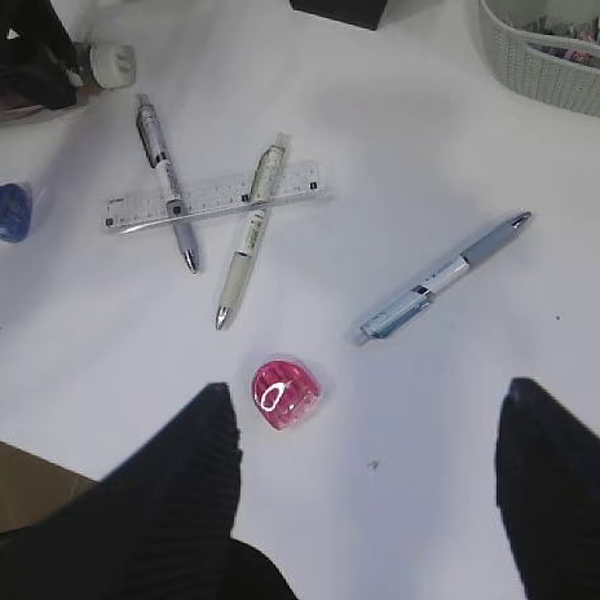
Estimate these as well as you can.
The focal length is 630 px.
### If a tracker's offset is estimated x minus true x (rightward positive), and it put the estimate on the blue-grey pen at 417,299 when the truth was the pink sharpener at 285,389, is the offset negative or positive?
positive

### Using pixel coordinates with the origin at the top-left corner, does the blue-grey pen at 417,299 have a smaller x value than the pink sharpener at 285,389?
no

